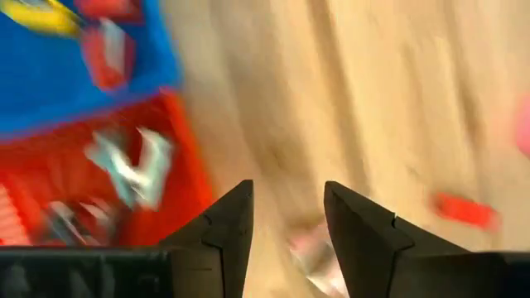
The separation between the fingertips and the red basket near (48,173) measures 19 cm.
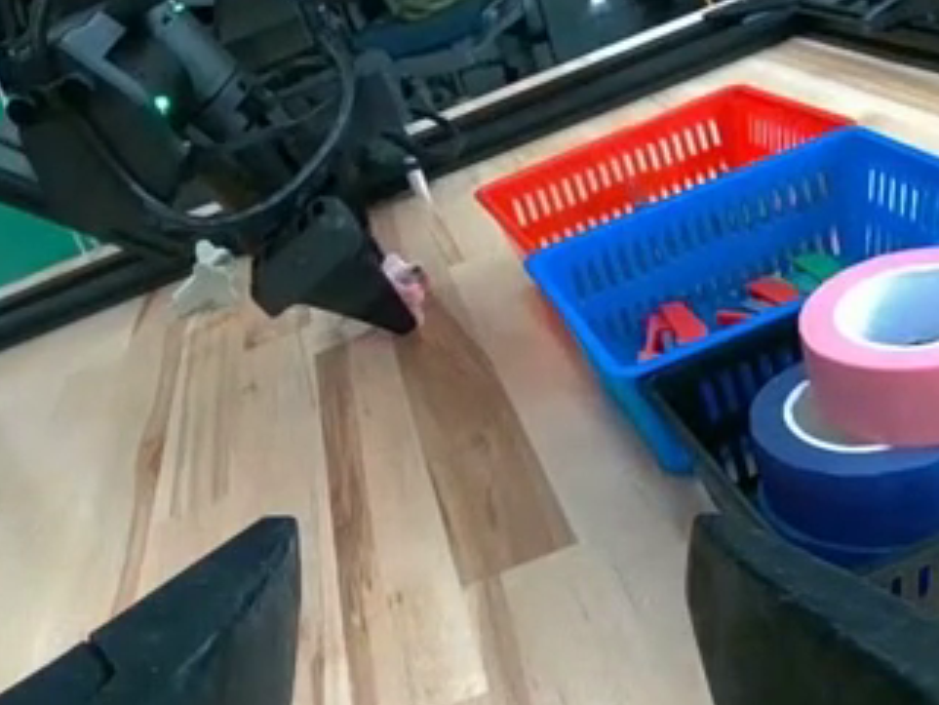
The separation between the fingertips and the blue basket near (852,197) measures 35 cm.
